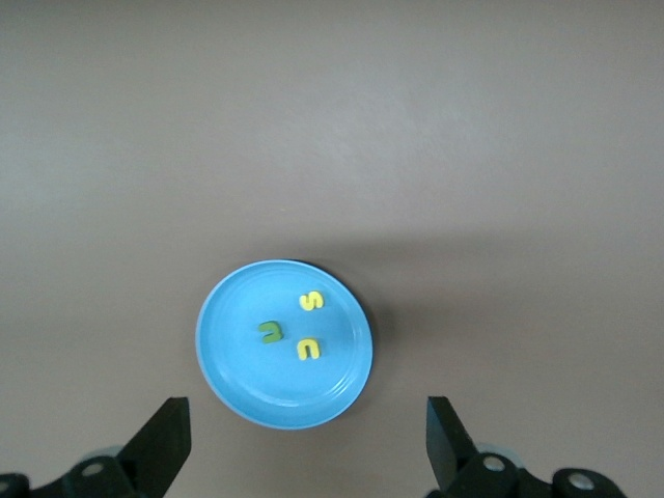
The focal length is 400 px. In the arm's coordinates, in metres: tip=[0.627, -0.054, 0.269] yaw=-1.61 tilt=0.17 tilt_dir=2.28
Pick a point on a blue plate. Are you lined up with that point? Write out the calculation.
Blue plate: pixel (284, 348)
Spot straight below the gripper: (358, 257)
Error right in the image: about -0.085 m
Error up in the image: about -0.103 m
Image right, in the arm's axes = (cos(yaw), sin(yaw)) = (cos(-1.61), sin(-1.61)) = (-0.039, -0.999)
Image up, in the arm's axes = (-sin(yaw), cos(yaw)) = (0.999, -0.039)
Move = error right * image right + error up * image up = -0.085 * (-0.039, -0.999) + (-0.103) * (0.999, -0.039) = (-0.100, 0.089) m
Goal = tip + move = (0.627, -0.054) + (-0.100, 0.089) = (0.527, 0.035) m
Distance to move = sqrt((-0.100)^2 + 0.089^2) = 0.134 m
Lined up (within 0.02 m)? 0.134 >= 0.02, so no
